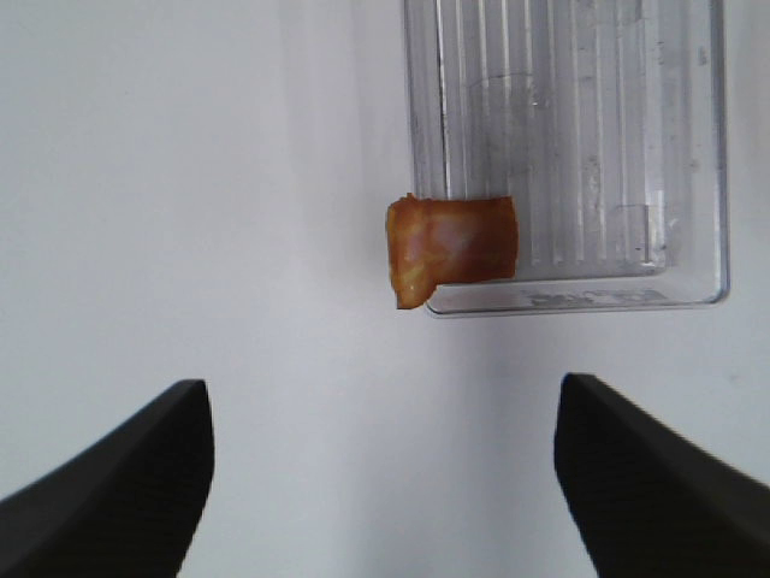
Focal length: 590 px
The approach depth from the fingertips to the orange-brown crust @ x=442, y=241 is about 19 centimetres.
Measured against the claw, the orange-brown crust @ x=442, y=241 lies right.
